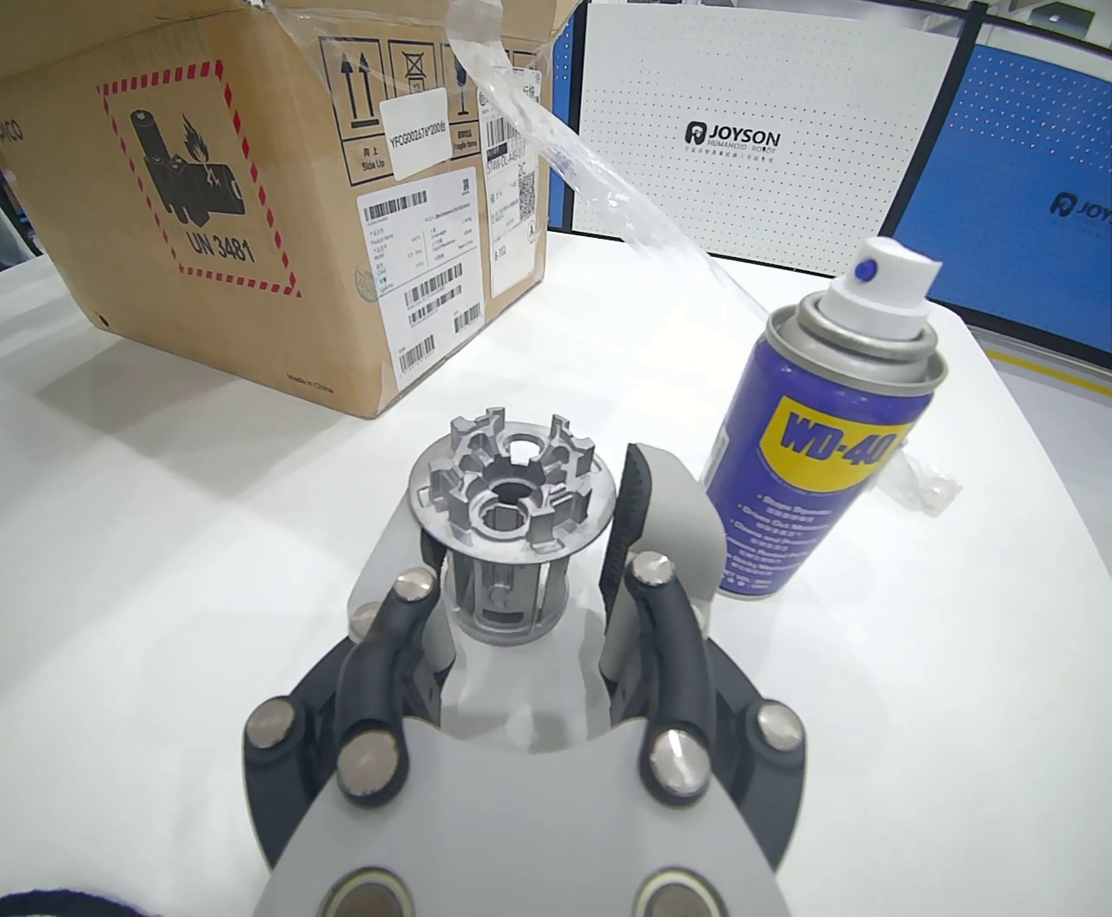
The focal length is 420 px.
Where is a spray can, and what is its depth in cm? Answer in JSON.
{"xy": [843, 371], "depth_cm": 9.0}
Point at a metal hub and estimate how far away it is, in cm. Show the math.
Location: (507, 514)
Endpoints: (446, 547), (613, 484)
Apparent size = sqrt((613 - 446)^2 + (547 - 484)^2) = 178 px
True size: about 4.4 cm
Depth = focal length * true size / apparent size = 420 * 4.4 / 178 = 10.4 cm
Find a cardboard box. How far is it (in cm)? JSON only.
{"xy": [221, 211], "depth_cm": 17.1}
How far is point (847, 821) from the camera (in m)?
0.11
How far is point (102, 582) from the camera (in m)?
0.15
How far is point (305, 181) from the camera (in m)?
0.15
